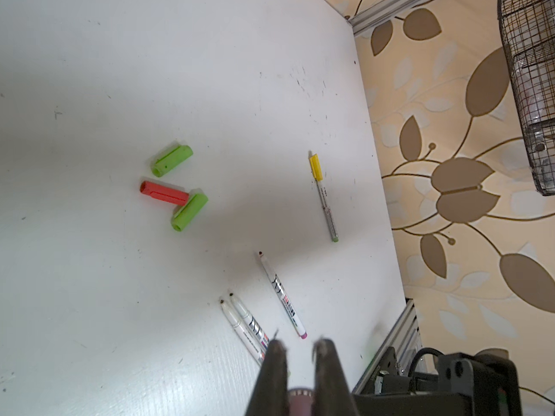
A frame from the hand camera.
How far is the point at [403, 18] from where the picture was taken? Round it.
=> The point at [403, 18] lies at roughly 27 in from the camera.
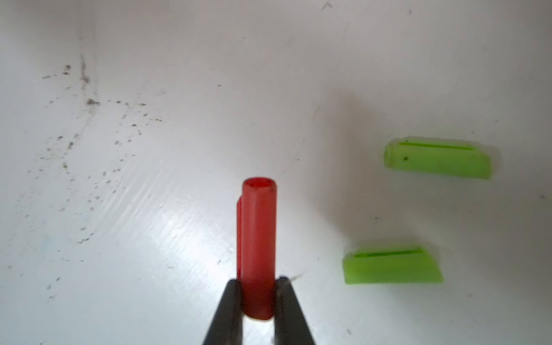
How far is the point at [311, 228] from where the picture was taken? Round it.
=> The point at [311, 228] lies at roughly 6 in from the camera.
